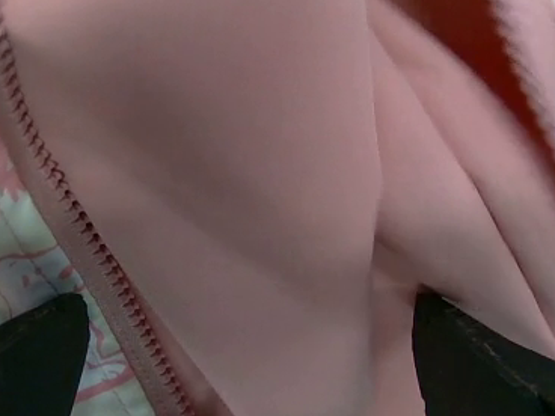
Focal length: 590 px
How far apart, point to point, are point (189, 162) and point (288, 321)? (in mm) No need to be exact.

50 millimeters

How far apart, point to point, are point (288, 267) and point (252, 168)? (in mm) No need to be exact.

28 millimeters

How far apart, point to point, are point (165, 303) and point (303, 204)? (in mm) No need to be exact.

42 millimeters

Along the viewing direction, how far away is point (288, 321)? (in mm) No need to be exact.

155 millimeters

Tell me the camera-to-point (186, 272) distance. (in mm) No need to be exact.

144 millimeters

